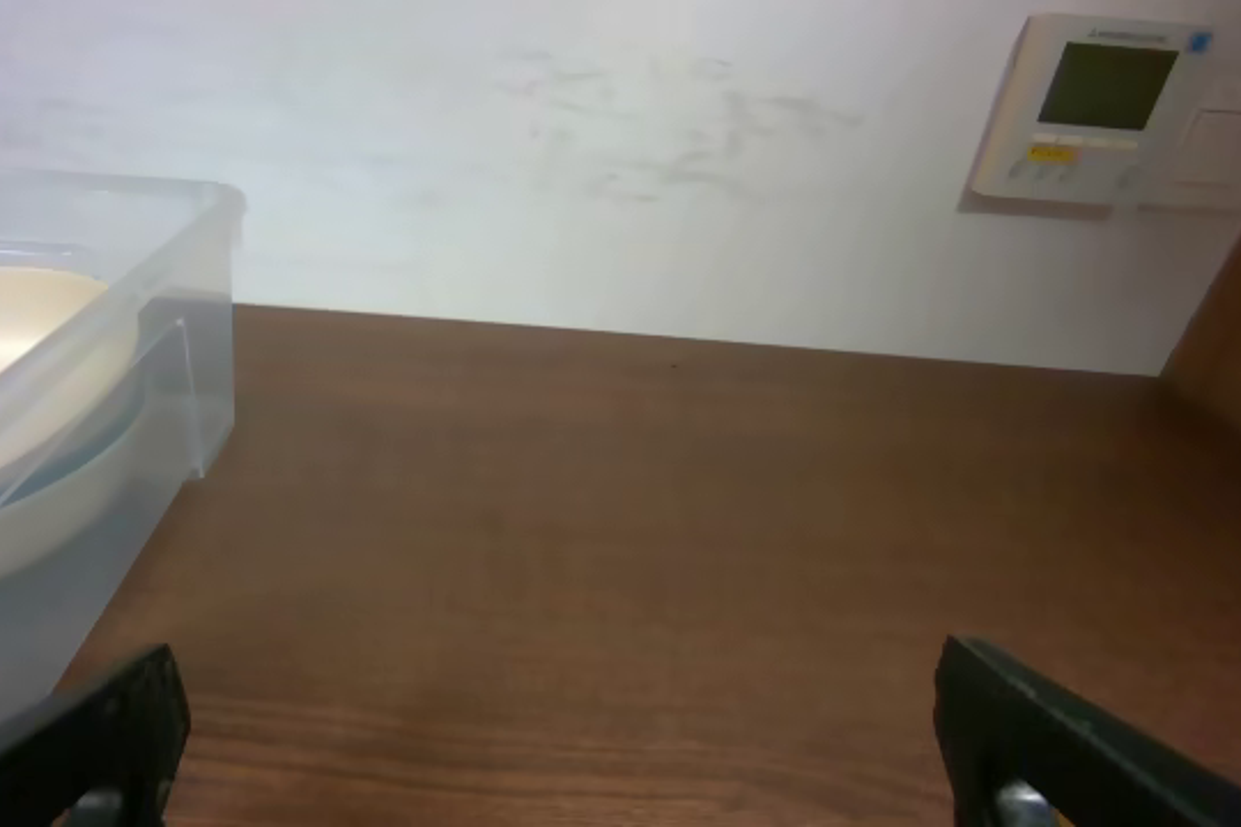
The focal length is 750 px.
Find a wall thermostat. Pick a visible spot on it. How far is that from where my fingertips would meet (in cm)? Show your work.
Where the fingertips would meet: pixel (540, 684), depth ≈ 9.5 cm
Wall thermostat: pixel (1108, 76), depth ≈ 51.5 cm
Forward = object depth − fingertip depth = 51.5 − 9.5 = 42.0 cm
Right of the fingertips ≈ 39.5 cm
Down from the fingertips ≈ -26.8 cm
Straight-line distance = √(forward² + right² + down²) = √(42.0² + 39.5² + (-26.8)²) = 63.6 cm
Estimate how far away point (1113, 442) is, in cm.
53.3
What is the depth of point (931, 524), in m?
0.42
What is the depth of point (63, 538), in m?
0.28
